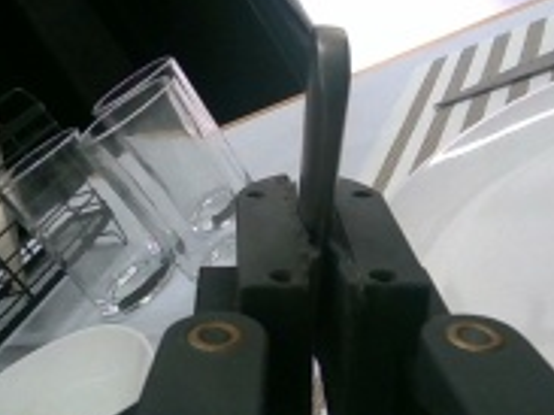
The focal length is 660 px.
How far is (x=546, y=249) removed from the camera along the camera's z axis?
0.241 meters

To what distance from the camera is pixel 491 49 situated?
0.420m

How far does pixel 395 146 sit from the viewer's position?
388 millimetres

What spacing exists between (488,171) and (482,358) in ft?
0.766

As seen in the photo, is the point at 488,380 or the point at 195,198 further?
the point at 195,198

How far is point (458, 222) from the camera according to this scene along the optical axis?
277 millimetres

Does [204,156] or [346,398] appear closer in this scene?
[346,398]

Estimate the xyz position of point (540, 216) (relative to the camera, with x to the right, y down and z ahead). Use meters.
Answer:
(0.100, 0.003, 0.256)

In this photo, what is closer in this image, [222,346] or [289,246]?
[222,346]

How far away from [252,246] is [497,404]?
0.131 ft

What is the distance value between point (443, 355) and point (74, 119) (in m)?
1.627

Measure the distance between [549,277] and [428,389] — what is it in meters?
0.175

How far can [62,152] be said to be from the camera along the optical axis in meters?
0.371

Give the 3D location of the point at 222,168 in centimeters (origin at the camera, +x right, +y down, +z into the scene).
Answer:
(-2.9, -2.1, 34.4)

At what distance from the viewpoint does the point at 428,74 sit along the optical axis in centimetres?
45.0

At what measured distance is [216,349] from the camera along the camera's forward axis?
2.81 inches

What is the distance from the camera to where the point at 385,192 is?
1.143 feet

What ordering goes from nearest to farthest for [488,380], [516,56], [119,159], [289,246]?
[488,380] < [289,246] < [119,159] < [516,56]

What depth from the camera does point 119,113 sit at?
37.3 centimetres

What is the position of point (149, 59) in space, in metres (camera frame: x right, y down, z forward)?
(-0.330, -0.384, 1.678)

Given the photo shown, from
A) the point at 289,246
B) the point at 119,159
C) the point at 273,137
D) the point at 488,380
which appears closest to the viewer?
the point at 488,380

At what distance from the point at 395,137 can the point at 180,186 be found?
0.141m

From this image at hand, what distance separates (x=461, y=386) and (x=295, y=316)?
24 mm
